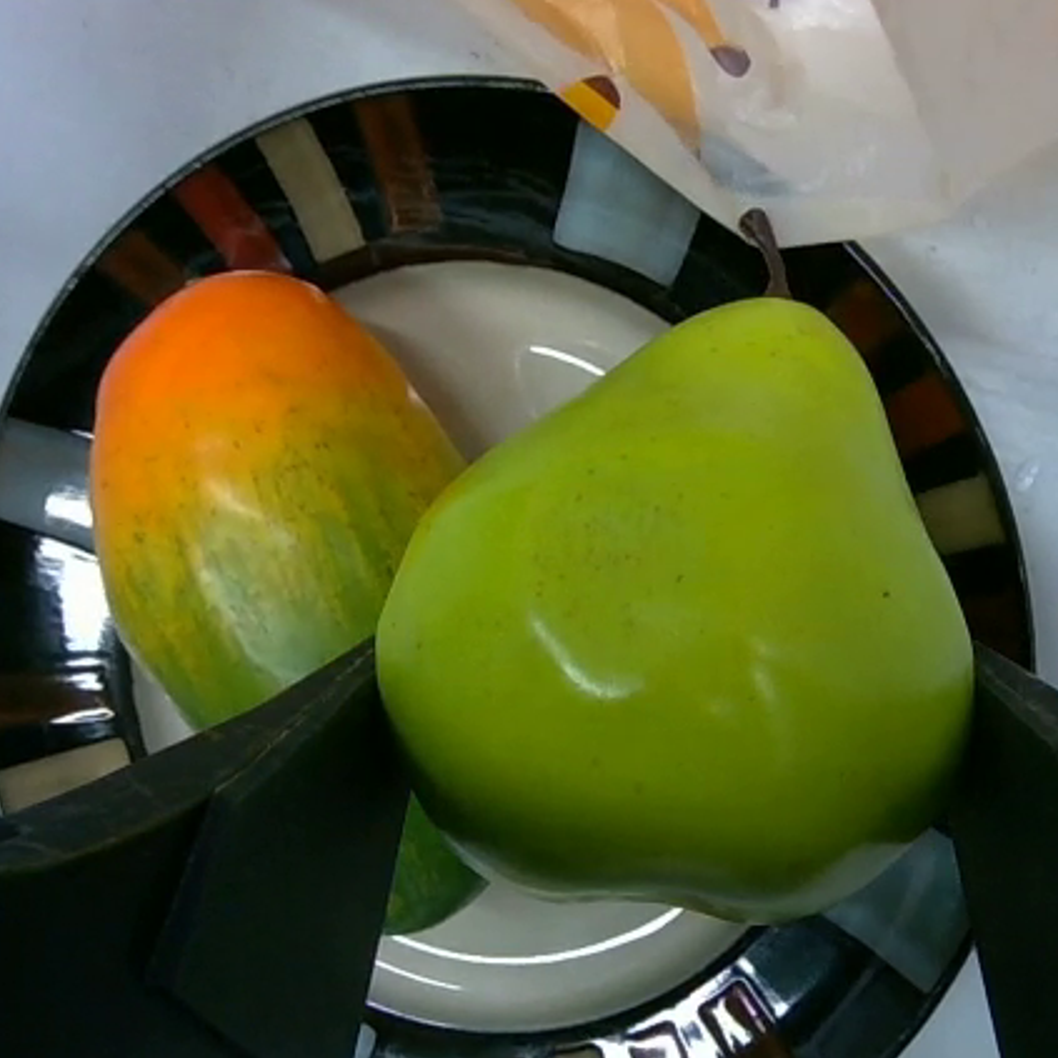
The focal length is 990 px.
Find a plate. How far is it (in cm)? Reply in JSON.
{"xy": [406, 156], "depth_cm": 18.4}
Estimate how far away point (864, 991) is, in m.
0.175
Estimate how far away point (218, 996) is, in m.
0.081
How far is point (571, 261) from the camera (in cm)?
18.5
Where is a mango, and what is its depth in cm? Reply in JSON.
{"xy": [238, 501], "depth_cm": 14.9}
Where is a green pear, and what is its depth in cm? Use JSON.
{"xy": [676, 636], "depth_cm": 9.9}
